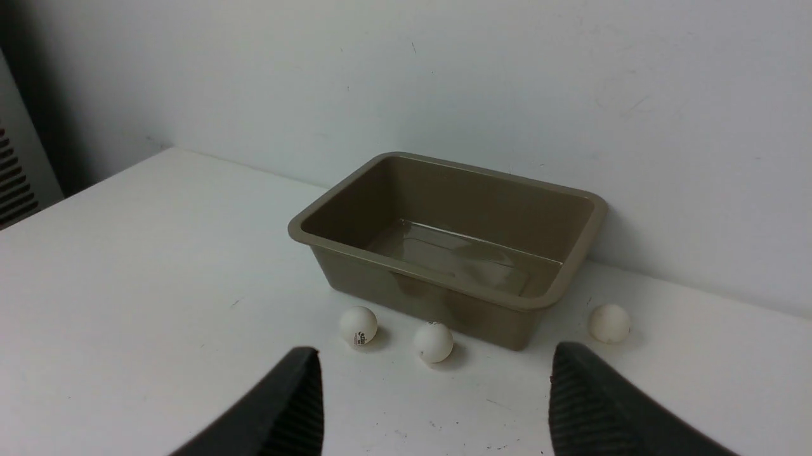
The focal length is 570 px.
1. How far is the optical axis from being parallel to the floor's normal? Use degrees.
58
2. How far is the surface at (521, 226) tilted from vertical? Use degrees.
6
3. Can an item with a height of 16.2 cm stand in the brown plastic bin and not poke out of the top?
no
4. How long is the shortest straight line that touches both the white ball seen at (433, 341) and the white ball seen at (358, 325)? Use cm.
4.7
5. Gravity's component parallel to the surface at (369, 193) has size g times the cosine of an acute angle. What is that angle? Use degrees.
12
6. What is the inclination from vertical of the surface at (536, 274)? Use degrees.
90
